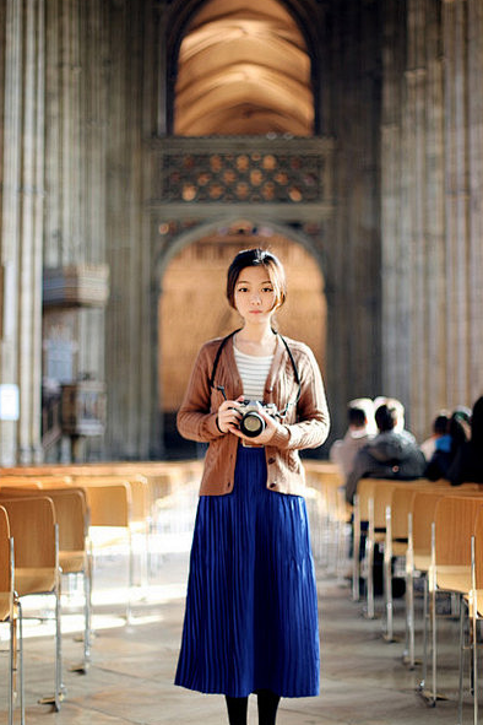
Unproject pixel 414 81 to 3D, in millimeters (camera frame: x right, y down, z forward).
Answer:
(3626, -5867, 23133)

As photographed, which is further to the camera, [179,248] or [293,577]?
[179,248]

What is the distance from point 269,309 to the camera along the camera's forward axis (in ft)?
12.9

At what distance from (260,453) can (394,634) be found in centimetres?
338

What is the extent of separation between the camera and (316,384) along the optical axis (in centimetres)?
406

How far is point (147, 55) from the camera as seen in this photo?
2718 centimetres

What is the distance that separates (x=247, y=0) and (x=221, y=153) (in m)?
7.66

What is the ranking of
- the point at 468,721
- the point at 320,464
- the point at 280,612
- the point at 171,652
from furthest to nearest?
the point at 320,464 > the point at 171,652 > the point at 468,721 > the point at 280,612

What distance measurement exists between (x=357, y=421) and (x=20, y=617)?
586 centimetres

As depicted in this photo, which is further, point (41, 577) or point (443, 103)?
point (443, 103)

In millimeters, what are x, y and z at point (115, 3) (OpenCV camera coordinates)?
(-3056, -8739, 27053)

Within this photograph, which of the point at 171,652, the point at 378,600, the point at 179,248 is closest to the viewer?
the point at 171,652

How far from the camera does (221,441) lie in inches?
152

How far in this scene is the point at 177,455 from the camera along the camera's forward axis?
29.2 meters

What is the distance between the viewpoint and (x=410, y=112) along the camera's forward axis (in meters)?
23.7

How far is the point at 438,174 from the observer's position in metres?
21.9

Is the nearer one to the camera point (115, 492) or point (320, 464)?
point (115, 492)

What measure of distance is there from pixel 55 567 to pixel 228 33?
3392 centimetres

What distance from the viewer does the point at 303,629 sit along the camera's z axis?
3753 millimetres

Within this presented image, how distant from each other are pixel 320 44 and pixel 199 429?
2574 cm

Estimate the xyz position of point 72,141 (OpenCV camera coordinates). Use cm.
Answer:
(-366, -479, 2411)

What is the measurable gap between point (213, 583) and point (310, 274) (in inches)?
1289

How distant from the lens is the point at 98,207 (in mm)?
25762
